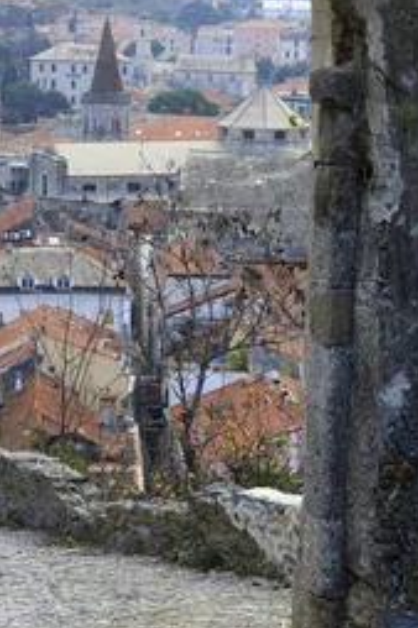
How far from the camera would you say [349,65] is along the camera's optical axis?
22.0ft

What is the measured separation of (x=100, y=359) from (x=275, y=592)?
21.0 meters

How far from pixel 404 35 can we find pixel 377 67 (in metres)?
0.14

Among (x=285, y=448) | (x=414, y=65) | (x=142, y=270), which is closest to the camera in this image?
(x=414, y=65)

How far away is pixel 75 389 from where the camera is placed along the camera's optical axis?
893 inches

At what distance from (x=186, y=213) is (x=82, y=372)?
13.9 feet

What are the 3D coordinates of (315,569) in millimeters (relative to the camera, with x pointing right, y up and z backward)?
(385, -928, -6846)

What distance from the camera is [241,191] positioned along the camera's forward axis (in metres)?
34.9

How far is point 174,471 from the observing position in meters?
17.1

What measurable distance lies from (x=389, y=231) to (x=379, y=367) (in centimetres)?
48

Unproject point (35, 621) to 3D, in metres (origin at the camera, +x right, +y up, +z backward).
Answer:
(-0.86, -1.53, -9.33)

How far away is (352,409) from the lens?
6.78 meters

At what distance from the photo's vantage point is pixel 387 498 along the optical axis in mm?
6713

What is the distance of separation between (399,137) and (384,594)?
63.9 inches

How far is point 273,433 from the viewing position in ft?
64.4

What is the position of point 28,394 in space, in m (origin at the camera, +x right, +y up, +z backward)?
(-2.60, -1.16, -27.13)

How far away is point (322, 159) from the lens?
6754mm

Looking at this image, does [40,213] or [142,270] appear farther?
[40,213]

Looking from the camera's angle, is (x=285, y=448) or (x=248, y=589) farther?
(x=285, y=448)

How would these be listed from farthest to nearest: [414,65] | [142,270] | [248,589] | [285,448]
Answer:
[142,270] > [285,448] > [248,589] > [414,65]

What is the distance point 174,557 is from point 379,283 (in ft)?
14.8

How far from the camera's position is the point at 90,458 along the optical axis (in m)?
20.7
